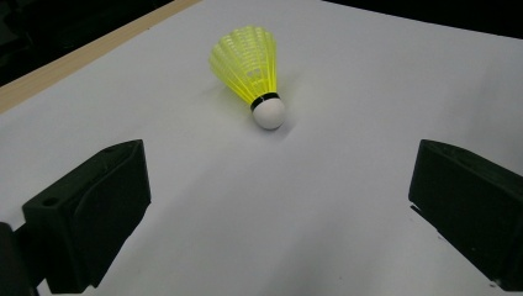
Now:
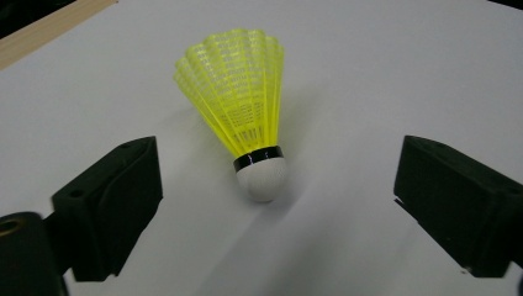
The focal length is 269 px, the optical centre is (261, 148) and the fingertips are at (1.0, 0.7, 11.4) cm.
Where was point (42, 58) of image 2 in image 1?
[99, 65]
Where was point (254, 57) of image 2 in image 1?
[260, 42]
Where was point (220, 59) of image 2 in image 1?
[240, 43]
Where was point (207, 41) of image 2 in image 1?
[232, 33]
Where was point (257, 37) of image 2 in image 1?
[260, 31]
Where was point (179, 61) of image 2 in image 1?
[214, 47]
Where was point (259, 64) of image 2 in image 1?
[263, 47]
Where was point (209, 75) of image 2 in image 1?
[234, 53]
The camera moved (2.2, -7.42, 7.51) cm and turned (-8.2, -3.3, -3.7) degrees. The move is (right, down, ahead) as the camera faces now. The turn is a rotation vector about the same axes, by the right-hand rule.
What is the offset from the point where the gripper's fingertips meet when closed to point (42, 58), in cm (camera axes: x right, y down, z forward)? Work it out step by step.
Match in image 1: (99, 65)
Lens distortion: small
Corrected for the turn = (99, 65) rotated by (8.2, 3.3, 3.7) degrees = (118, 14)
Shift in x = 118 - 42 = 76 px
Pixels from centre = 118 - 261 = -143 px
Depth = (focal length * move right - pixels from centre * move ahead) / shift = (269 * 2.2 - (-143) * 7.51) / 76 = (591.8 - (-1073.93)) / 76 = 1665.73 / 76 = 21.9 cm
Right of the camera: about -18.1 cm
Down from the camera: about -7.4 cm
Offset = (right, down, depth) - fingertips = (-18.1, -7.4, 21.9) - (1.0, 0.7, 11.4) = (-19.1, -8.1, 10.5) cm
Between the fingers? no
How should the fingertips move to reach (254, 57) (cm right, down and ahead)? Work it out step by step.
Match in image 1: (260, 42)
Lens distortion: small
Corrected for the turn = (260, 42) rotated by (8.2, 3.3, 3.7) degrees = (285, -5)
Shift in y = -5 - 57 = -62 px
Pixels from centre = -5 - 148 = -153 px
Depth = (focal length * move down - pixels from centre * move ahead) / shift = (269 * (-7.42) - (-153) * 7.51) / (-62) = (-1995.98 - (-1149.03)) / (-62) = -846.95 / (-62) = 13.7 cm
Right of the camera = (x - centre x) * depth / focal length = (254 - 261) * 13.7 / 269 = -0.4 cm
Down from the camera = (y - centre y) * depth / focal length = (57 - 148) * 13.7 / 269 = -4.6 cm
Offset = (right, down, depth) - fingertips = (-0.4, -4.6, 13.7) - (1.0, 0.7, 11.4) = (-1.4, -5.3, 2.3) cm
Between the fingers? no
